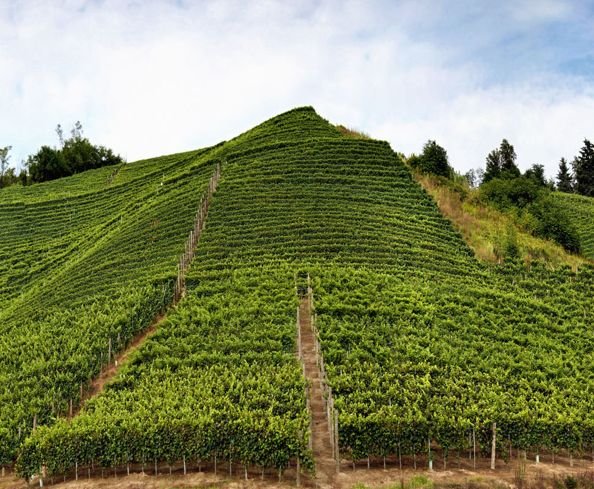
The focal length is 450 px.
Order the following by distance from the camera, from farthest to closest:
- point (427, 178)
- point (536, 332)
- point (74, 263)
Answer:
point (427, 178), point (74, 263), point (536, 332)

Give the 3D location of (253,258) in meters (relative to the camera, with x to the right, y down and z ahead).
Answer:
(-2.36, 0.75, 24.38)

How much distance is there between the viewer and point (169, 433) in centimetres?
1227

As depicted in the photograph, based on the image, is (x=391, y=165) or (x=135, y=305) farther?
(x=391, y=165)

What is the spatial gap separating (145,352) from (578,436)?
1459 cm

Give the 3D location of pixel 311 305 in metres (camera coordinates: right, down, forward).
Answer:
(0.62, 2.70, 19.75)

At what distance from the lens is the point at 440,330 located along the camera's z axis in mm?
18438

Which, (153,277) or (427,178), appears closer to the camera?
(153,277)

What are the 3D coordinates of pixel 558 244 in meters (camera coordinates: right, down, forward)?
(17.70, -0.02, 30.47)

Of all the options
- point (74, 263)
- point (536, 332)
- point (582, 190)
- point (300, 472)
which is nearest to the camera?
point (300, 472)

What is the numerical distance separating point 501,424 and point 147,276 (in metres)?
17.3

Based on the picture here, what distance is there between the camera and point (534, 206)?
34969 mm

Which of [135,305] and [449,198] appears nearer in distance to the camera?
[135,305]

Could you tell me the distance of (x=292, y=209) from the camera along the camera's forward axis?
29.1m

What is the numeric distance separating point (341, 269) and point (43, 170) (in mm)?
53598

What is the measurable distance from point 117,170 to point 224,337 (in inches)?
1818

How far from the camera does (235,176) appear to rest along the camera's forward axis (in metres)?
34.5

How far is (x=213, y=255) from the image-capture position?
24.8m

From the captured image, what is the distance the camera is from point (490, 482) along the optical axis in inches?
447

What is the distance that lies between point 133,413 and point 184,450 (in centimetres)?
219

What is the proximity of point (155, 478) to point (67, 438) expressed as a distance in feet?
8.82

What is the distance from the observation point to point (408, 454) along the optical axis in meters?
12.6

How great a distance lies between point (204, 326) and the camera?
18.6 meters
